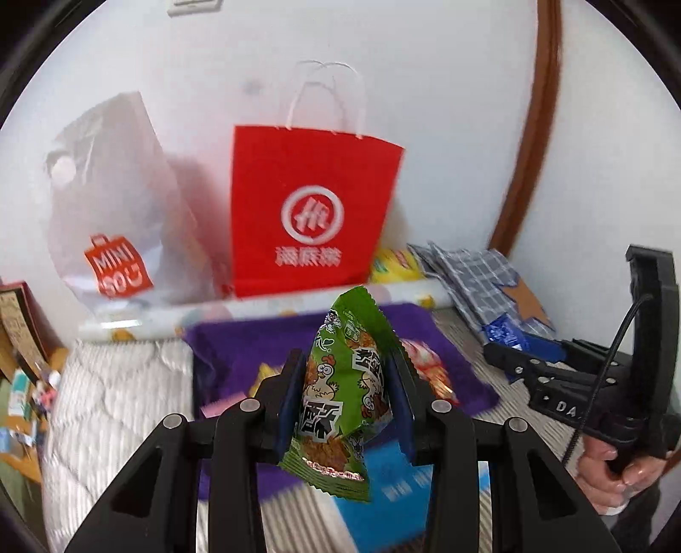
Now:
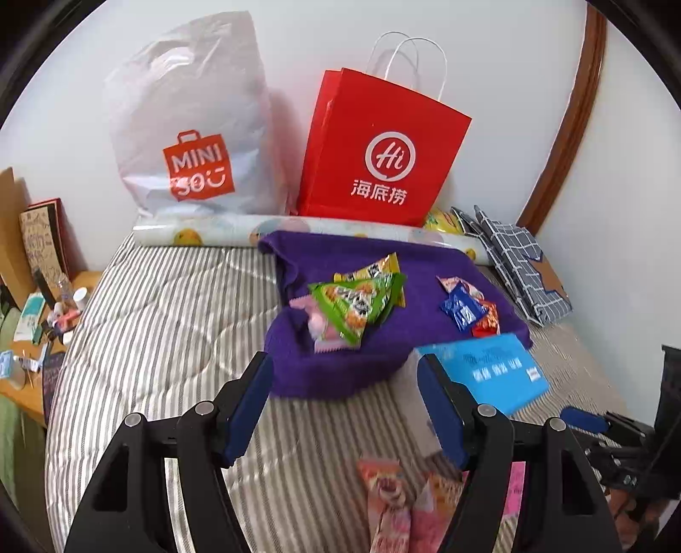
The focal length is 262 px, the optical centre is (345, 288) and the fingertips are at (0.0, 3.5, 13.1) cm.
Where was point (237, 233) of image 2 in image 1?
[163, 329]
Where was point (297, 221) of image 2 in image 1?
[219, 308]
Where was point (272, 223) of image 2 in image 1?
[194, 315]
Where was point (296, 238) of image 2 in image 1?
[217, 330]
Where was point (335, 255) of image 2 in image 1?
[258, 342]
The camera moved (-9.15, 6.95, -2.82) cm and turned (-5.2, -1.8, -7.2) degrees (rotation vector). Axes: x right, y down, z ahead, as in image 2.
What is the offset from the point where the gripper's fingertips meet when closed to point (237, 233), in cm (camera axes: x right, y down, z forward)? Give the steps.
Match in image 1: (163, 329)
Lens distortion: too large to triangulate
Depth by eye ≈ 32.0 cm
Right of the camera ≈ -14.2 cm
Down from the camera ≈ -7.3 cm
Offset = (right, down, depth) − fingertips = (-14.2, -7.3, 32.0) − (0.0, 3.5, 13.1) = (-14.2, -10.8, 18.9) cm
Is that point where the fingertips would close? no
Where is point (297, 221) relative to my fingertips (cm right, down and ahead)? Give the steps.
Match in image 1: (219, 308)
Lens distortion: too large to triangulate
Depth by eye ≈ 34.9 cm
Right of the camera ≈ -6.5 cm
Down from the camera ≈ -9.3 cm
Offset = (right, down, depth) − fingertips = (-6.5, -9.3, 34.9) − (0.0, 3.5, 13.1) = (-6.5, -12.8, 21.8) cm
Is that point where the fingertips would close? no
